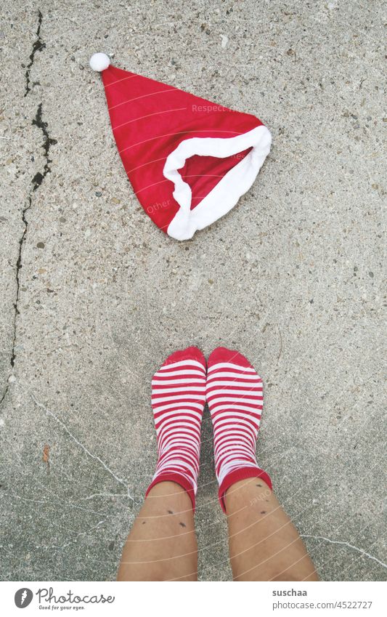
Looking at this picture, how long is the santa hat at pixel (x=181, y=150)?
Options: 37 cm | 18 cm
37 cm
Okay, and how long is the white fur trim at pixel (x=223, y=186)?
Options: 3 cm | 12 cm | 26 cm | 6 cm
26 cm
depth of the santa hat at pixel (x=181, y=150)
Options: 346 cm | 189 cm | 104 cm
104 cm
